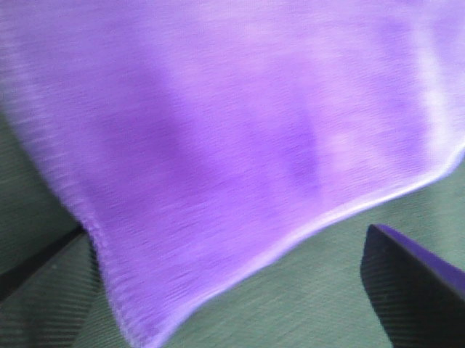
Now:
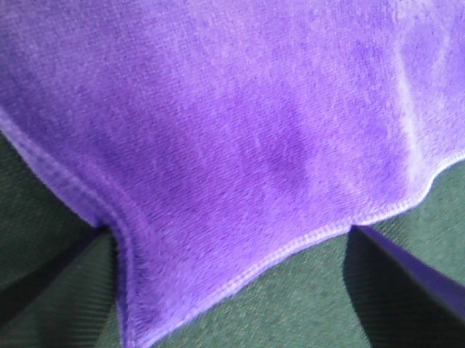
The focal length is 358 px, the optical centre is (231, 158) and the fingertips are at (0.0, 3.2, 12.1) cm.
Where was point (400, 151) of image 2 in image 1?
[425, 125]
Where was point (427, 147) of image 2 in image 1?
[452, 121]
